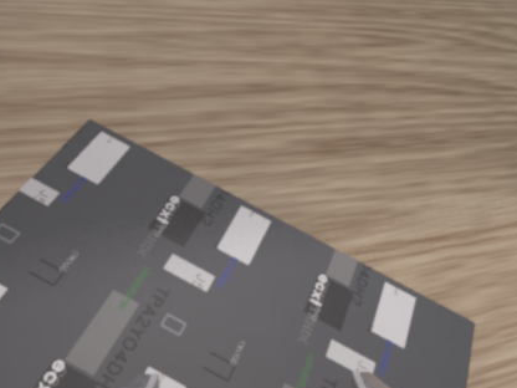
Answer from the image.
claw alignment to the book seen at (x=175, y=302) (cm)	3.3 left, 1.5 up
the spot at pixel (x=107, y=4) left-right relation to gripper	left
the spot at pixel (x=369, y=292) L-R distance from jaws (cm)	5.3 right
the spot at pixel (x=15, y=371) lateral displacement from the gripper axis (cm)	8.5 left
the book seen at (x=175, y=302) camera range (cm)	15.4
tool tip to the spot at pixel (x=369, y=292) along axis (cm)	4.7
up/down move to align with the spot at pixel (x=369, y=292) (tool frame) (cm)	1.1 up
